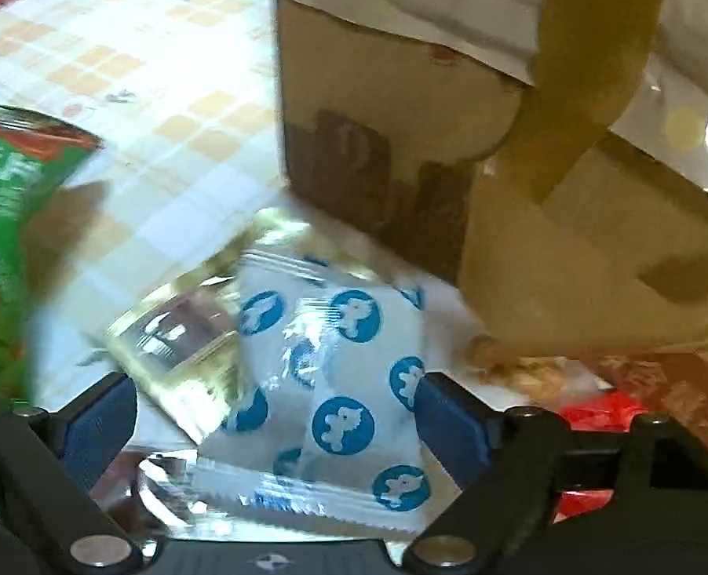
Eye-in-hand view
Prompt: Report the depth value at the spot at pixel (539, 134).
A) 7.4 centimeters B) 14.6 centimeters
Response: B) 14.6 centimeters

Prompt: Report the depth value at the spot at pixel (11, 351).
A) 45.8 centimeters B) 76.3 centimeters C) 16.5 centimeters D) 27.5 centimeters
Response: C) 16.5 centimeters

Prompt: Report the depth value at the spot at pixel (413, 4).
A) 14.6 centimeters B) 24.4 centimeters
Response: A) 14.6 centimeters

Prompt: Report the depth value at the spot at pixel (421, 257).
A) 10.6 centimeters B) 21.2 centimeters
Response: B) 21.2 centimeters

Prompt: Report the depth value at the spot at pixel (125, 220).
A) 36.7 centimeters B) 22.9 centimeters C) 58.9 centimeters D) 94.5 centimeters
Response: B) 22.9 centimeters

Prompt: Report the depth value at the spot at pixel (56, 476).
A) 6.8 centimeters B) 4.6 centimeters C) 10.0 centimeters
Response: A) 6.8 centimeters

